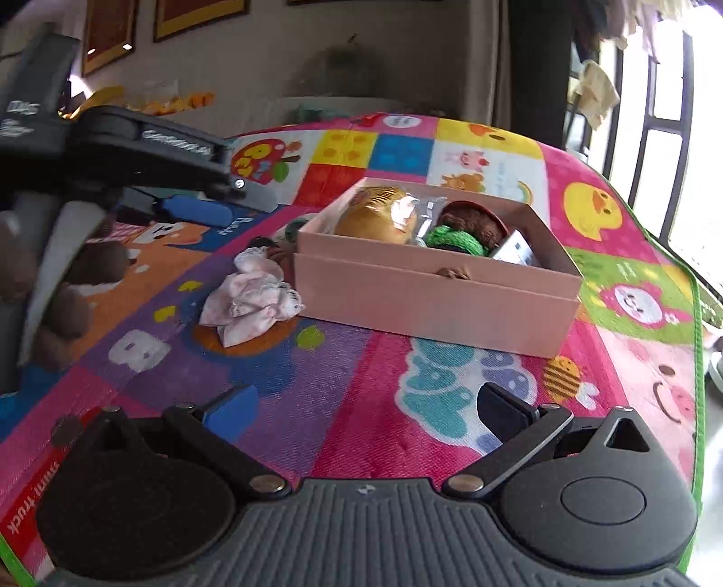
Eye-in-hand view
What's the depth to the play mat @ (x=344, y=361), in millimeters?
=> 213 mm.
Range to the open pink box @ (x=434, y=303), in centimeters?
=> 22 cm.
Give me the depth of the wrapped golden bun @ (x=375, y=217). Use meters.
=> 0.23 m.
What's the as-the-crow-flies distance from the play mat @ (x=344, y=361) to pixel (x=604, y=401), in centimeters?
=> 18 cm.
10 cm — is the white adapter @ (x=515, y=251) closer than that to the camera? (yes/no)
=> No.
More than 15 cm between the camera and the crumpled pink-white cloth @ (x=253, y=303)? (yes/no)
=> Yes.
